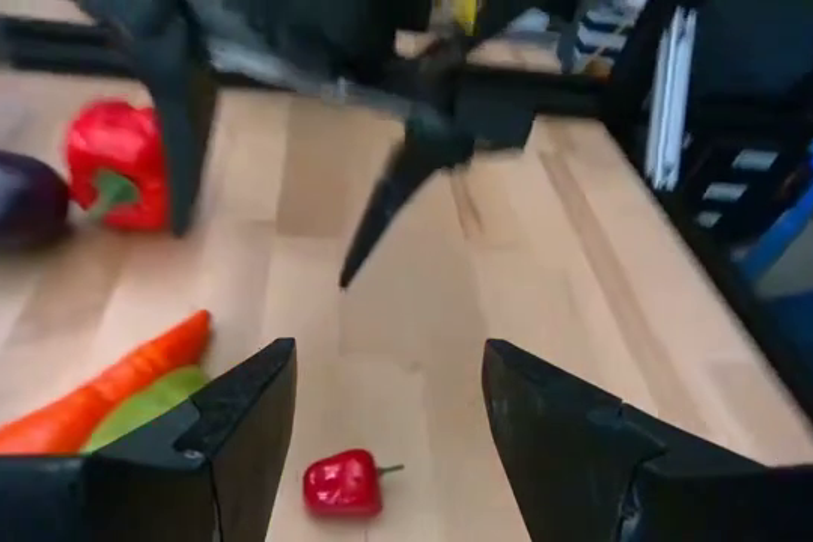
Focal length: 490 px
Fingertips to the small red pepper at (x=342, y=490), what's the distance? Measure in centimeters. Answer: Estimated at 12.8 cm.
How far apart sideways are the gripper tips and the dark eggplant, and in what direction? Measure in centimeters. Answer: My estimate is 21.1 cm left.
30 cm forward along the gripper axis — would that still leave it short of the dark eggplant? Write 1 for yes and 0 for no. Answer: 0
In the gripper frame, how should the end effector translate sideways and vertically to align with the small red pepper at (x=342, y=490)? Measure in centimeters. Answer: Shift 1.3 cm left and 10.5 cm down.
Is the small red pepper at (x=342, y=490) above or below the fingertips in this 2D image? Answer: The small red pepper at (x=342, y=490) appears below the fingertips in the 2D image.
